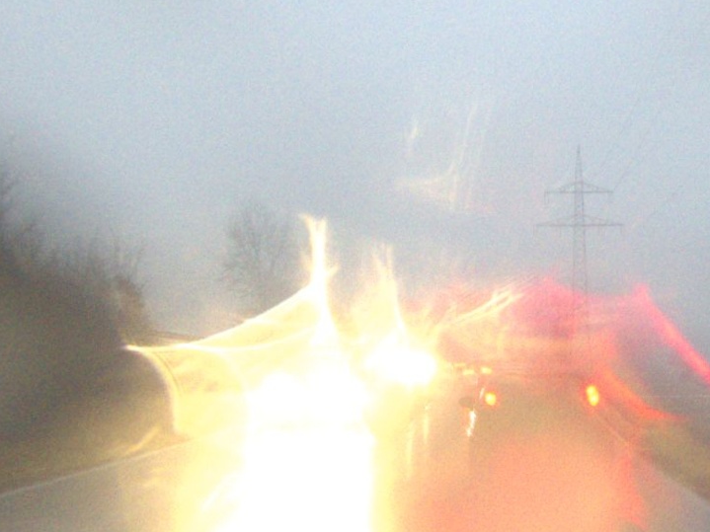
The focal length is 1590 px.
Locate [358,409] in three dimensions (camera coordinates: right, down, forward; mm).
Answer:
(106, 3114, 36556)

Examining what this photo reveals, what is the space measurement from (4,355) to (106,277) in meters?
13.1

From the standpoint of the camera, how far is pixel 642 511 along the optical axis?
1661cm

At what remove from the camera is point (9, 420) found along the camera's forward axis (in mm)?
33235

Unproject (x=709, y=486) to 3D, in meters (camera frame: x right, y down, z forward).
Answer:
(4.34, 2.57, 19.16)

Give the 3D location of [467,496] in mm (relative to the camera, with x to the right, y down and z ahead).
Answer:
(1200, 2348, 16934)

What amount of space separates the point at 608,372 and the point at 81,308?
24.2 metres

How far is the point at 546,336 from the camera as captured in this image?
1696cm

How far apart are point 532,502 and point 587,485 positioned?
621mm

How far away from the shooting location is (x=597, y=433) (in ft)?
55.1

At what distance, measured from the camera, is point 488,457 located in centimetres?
1695

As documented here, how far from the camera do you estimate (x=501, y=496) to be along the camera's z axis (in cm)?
1685

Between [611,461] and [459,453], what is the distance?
1.63 m

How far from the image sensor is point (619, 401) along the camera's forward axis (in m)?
16.9

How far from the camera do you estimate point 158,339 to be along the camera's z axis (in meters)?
45.5

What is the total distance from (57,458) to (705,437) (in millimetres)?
9654

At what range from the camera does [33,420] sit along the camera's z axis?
110 feet
